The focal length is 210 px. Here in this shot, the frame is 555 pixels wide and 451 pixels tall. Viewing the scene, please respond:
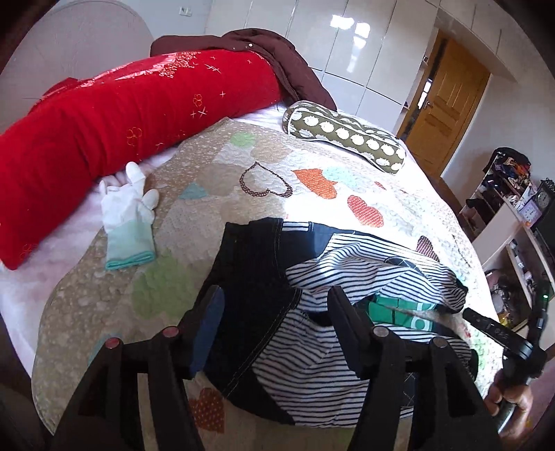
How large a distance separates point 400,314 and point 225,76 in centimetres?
61.4

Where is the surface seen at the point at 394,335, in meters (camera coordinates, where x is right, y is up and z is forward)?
(0.047, -0.041, 0.068)

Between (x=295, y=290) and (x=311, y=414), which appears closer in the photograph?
(x=311, y=414)

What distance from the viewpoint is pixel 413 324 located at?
0.239 meters

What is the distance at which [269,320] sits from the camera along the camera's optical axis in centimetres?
20.2

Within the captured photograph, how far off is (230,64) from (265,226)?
0.486 meters

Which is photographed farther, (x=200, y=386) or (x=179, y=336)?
(x=200, y=386)

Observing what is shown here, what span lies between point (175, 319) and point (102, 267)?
0.394 ft

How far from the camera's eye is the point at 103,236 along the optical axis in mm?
224

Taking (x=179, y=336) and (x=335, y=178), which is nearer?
(x=179, y=336)

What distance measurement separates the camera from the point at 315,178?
0.448 metres

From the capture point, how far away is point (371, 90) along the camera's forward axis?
1.513 metres

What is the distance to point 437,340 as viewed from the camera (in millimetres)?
60

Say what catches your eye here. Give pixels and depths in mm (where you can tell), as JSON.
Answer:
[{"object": "red bolster", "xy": [121, 117], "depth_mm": 246}, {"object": "pants", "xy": [323, 301]}]

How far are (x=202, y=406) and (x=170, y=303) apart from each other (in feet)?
0.375

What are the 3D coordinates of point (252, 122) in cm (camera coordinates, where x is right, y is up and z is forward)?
(-7.5, 35.4, 61.7)

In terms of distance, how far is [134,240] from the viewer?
0.228 metres

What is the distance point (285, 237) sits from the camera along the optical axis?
10.88 inches
